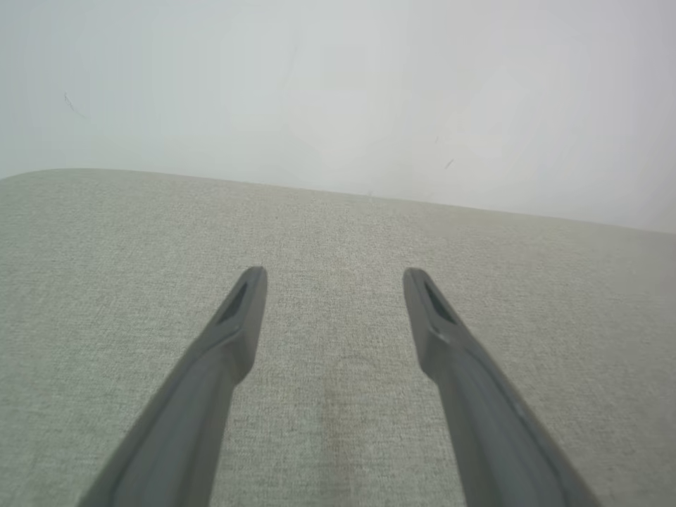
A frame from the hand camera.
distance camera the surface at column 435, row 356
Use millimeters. 82 mm
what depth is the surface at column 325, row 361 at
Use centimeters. 18.5 cm
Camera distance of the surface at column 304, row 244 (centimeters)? 27.6 cm
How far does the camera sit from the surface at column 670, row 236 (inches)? 18.1 in
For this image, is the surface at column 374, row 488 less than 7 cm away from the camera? nope
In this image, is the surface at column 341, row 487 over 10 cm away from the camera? yep
